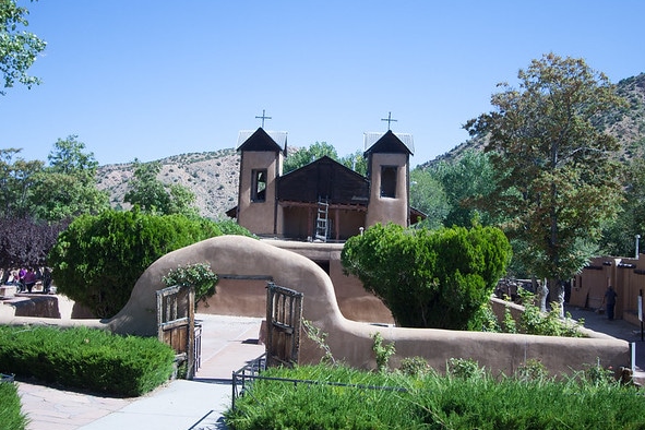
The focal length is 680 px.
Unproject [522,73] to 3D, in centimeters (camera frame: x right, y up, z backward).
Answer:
(858, 607, -2902)

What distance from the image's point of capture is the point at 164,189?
49143 millimetres

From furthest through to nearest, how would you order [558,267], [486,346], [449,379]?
[558,267] > [486,346] > [449,379]

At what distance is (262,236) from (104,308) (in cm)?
1886

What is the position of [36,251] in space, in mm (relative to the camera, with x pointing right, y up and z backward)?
(-11006, -1410, -26527)

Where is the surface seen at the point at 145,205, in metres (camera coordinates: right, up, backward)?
(-12.58, 0.66, -48.86)

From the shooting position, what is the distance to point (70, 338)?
39.7ft

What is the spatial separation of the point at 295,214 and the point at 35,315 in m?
22.1

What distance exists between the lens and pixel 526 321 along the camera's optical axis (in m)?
13.7

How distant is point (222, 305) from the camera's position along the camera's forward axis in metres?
22.6

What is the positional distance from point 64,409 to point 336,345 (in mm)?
4600

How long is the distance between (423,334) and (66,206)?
4339 centimetres

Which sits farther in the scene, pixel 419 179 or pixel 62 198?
pixel 419 179

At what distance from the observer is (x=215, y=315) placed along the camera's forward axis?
2241 centimetres

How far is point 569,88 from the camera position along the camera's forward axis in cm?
2816

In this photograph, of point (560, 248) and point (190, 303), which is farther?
point (560, 248)

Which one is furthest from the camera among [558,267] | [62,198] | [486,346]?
[62,198]

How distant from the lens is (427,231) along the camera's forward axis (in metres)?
16.3

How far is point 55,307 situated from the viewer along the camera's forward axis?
18.0 meters

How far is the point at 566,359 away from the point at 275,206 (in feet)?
82.4

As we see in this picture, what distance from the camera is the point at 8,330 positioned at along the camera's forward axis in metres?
12.6

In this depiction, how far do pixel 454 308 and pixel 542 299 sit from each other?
501 inches
